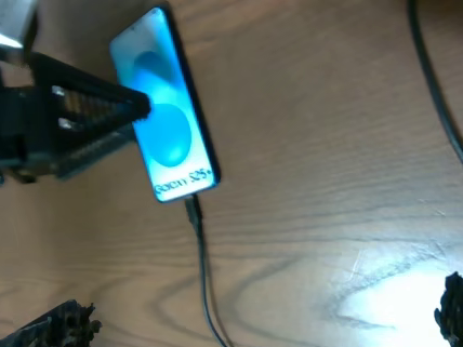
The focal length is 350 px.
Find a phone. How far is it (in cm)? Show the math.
Location: (150, 63)
Opposite edges: (137, 21), (190, 193)
Span in pixels = √((190 − 137)² + (193 − 21)²) = 180 px
Actual span ≈ 15.5 cm
Depth = focal length × actual span / span in pixels = 350 × 15.5 / 180 = 30.1 cm
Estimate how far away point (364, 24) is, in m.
0.220
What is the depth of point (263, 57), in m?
0.258
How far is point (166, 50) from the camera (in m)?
0.288
